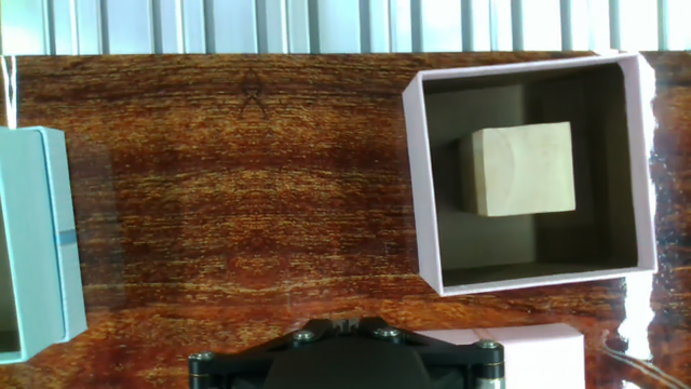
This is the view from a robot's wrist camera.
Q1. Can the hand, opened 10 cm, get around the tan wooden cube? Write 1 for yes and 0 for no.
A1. 1

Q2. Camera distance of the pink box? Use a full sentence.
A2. From the viewpoint of this photo, the pink box is 34.3 cm away.

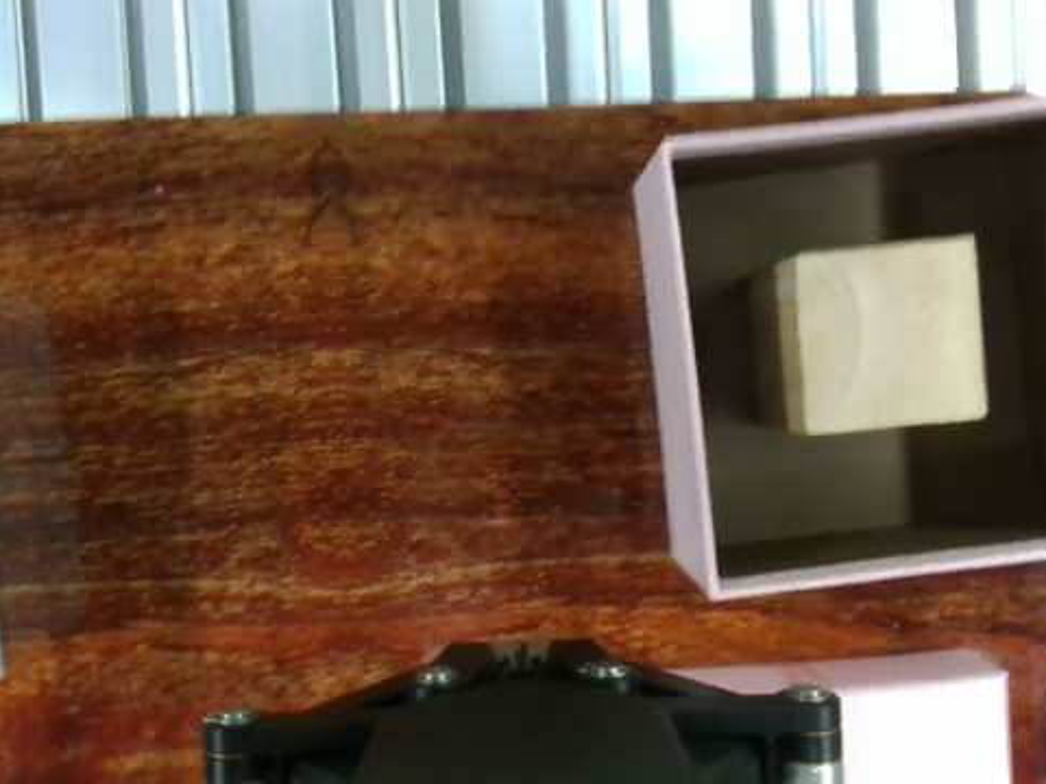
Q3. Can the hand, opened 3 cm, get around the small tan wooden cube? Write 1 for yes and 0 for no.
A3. 0

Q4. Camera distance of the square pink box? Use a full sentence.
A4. From the viewpoint of this photo, the square pink box is 34.4 cm away.

